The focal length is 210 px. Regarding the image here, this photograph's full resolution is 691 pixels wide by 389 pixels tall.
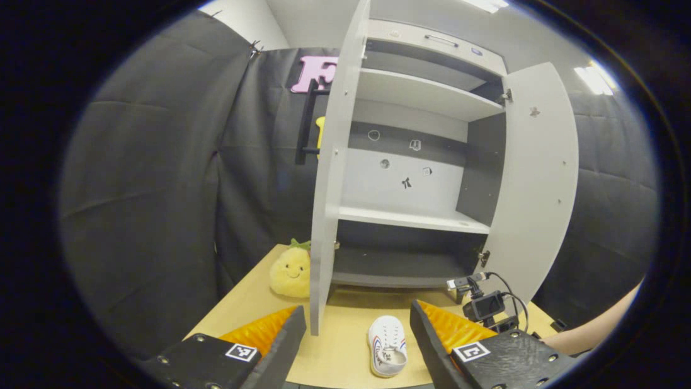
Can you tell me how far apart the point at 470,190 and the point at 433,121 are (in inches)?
12.97

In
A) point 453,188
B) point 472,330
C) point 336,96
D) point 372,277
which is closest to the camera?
point 472,330

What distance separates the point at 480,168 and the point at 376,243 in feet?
1.657

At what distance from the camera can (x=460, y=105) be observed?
0.541m

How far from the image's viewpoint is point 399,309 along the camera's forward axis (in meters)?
0.521

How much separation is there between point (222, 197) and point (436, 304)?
43.49 inches

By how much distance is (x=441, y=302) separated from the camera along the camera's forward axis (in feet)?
1.787

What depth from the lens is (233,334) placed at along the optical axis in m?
0.079

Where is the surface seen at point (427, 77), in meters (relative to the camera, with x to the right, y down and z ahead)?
(0.311, -0.534, 0.623)

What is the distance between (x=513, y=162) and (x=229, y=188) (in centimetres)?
118.3

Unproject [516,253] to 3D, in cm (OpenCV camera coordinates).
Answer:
(43.8, 16.1, 35.4)

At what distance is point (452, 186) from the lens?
0.724 m

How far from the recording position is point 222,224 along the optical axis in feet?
3.066

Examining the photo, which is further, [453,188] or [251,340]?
[453,188]

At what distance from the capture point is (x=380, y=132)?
2.256ft

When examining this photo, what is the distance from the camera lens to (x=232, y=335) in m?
0.078

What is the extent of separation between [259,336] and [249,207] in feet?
3.141

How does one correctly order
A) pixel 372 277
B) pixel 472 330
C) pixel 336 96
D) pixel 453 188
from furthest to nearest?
1. pixel 453 188
2. pixel 372 277
3. pixel 336 96
4. pixel 472 330

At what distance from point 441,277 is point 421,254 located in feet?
0.611

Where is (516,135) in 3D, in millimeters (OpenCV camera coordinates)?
(490, -211, 401)

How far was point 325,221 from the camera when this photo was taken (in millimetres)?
238

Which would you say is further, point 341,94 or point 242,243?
point 242,243

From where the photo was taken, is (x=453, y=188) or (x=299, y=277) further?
(x=453, y=188)
